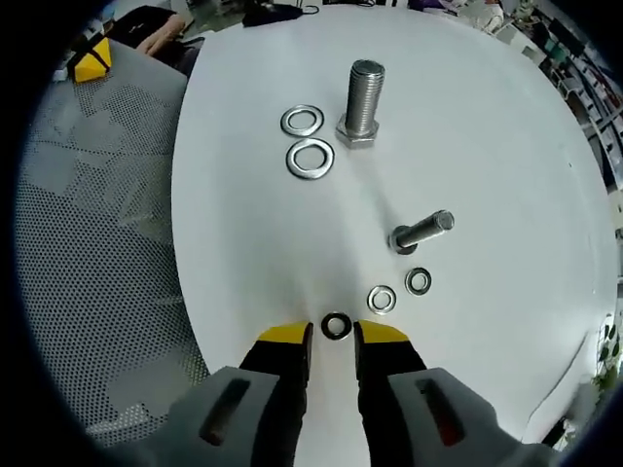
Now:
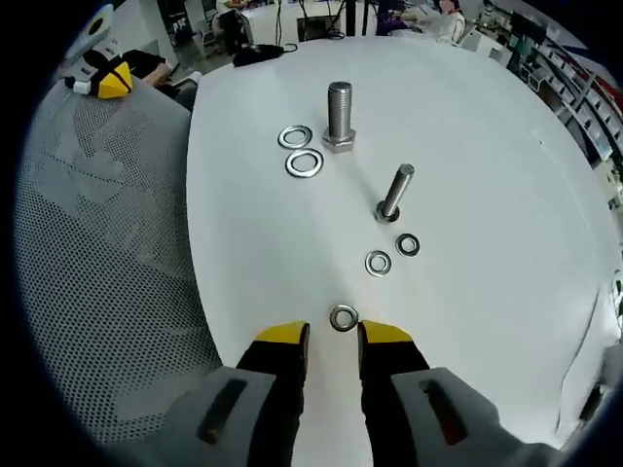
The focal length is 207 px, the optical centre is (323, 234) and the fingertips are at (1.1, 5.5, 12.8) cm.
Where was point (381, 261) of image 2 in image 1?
[386, 298]
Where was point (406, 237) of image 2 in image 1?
[418, 273]
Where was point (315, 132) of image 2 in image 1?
[328, 118]
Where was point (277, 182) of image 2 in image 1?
[275, 179]
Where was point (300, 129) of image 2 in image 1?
[309, 111]
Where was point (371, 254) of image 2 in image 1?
[376, 288]
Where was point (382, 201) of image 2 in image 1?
[399, 229]
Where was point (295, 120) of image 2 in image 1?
[306, 99]
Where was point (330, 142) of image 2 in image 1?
[345, 135]
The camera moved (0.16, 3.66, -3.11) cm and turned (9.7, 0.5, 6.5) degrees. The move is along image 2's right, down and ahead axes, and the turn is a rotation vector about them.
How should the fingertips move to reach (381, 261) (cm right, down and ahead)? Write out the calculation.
Match in image 1: (386, 298)
Lens distortion: small
Without the rotation = (386, 298) rotated by (-9.7, -0.5, -6.5) degrees = (398, 330)
Shift in y = 330 - 261 = 69 px
Pixels from centre = 330 - 234 = 96 px
Depth = (focal length * move down - pixels from centre * move ahead) / shift = (207 * 3.66 - 96 * (-3.11)) / 69 = (757.62 - (-298.56)) / 69 = 1056.18 / 69 = 15.3 cm
Right of the camera: about 4.5 cm
Down from the camera: about 2.1 cm
Offset = (right, down, depth) - fingertips = (4.5, 2.1, 15.3) - (1.1, 5.5, 12.8) = (3.4, -3.4, 2.5) cm
Between the fingers? no
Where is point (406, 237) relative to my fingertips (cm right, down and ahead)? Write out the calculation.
Match in image 1: (418, 273)
Lens distortion: small
Without the rotation = (418, 273) rotated by (-9.7, -0.5, -6.5) degrees = (426, 299)
Shift in y = 299 - 237 = 62 px
Pixels from centre = 299 - 234 = 65 px
Depth = (focal length * move down - pixels from centre * move ahead) / shift = (207 * 3.66 - 65 * (-3.11)) / 62 = (757.62 - (-202.15)) / 62 = 959.77 / 62 = 15.5 cm
Right of the camera: about 6.6 cm
Down from the camera: about 0.3 cm
Offset = (right, down, depth) - fingertips = (6.6, 0.3, 15.5) - (1.1, 5.5, 12.8) = (5.5, -5.2, 2.7) cm
Between the fingers? no
